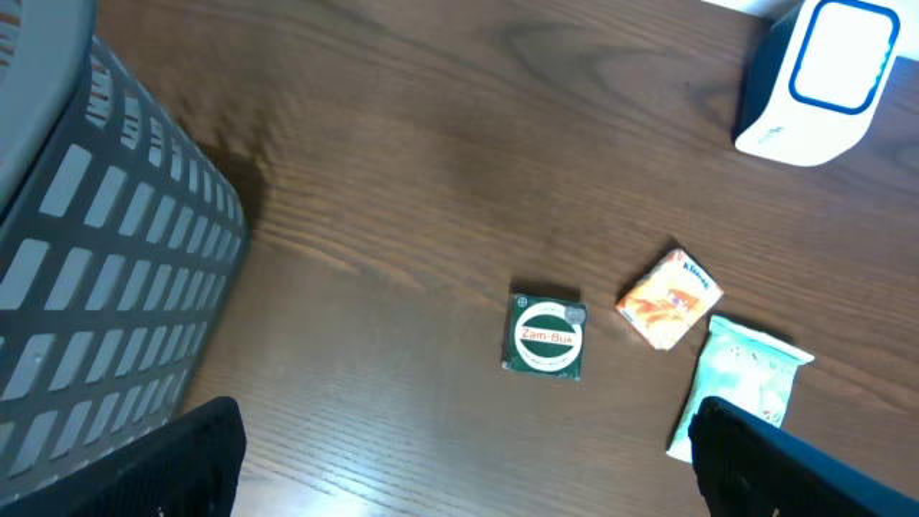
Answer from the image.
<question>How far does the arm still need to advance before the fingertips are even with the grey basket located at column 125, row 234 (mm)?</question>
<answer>124 mm</answer>
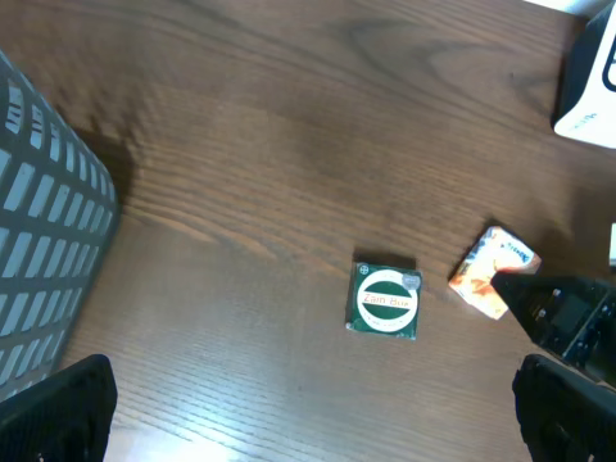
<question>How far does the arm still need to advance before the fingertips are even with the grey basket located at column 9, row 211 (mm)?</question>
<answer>124 mm</answer>
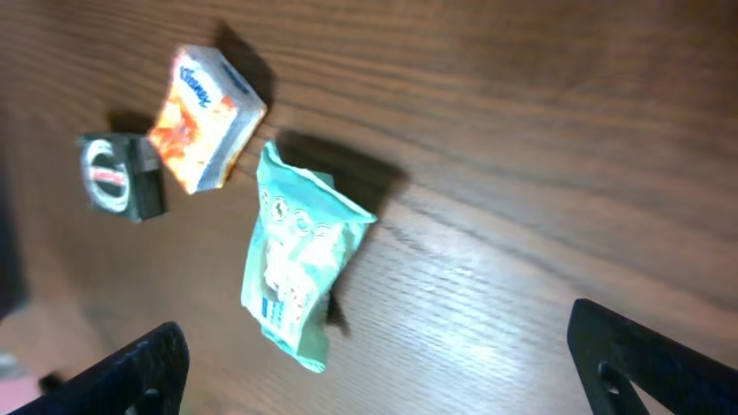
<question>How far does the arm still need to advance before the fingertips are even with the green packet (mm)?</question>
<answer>96 mm</answer>
